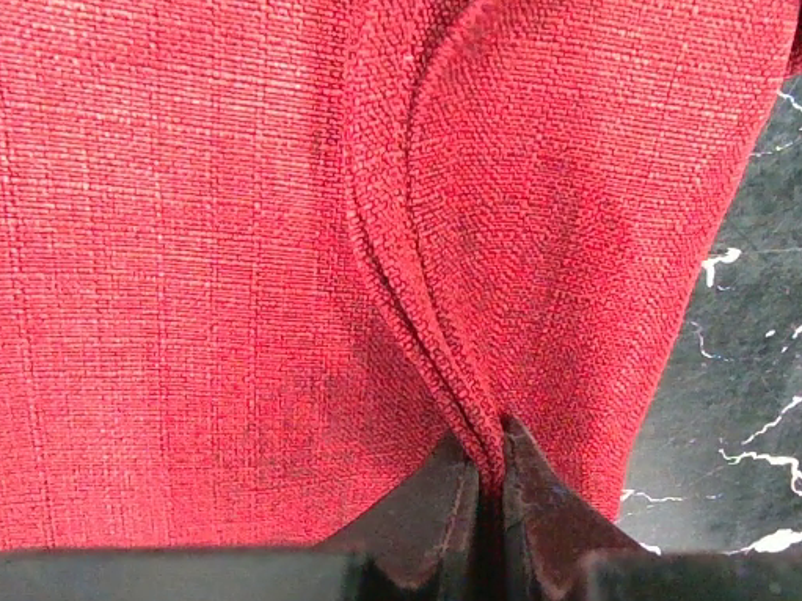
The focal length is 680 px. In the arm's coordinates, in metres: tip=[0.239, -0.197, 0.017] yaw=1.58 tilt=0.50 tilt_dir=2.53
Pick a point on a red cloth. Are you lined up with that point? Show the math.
Red cloth: pixel (289, 209)
Where the gripper would land: (489, 425)
Offset right in the picture ≈ -0.036 m
Offset up in the picture ≈ 0.052 m
Picture right, in the arm's axes = (cos(yaw), sin(yaw)) = (cos(1.58), sin(1.58)) = (-0.009, 1.000)
Picture up, in the arm's axes = (-sin(yaw), cos(yaw)) = (-1.000, -0.009)
Move = offset right · picture right + offset up · picture up = -0.036 · (-0.009, 1.000) + 0.052 · (-1.000, -0.009) = (-0.052, -0.036) m
New position = tip + move = (0.239, -0.197) + (-0.052, -0.036) = (0.187, -0.233) m
Distance to move = √((-0.052)² + (-0.036)²) = 0.063 m
Lined up (within 0.02 m)? 0.063 ≥ 0.02, so no
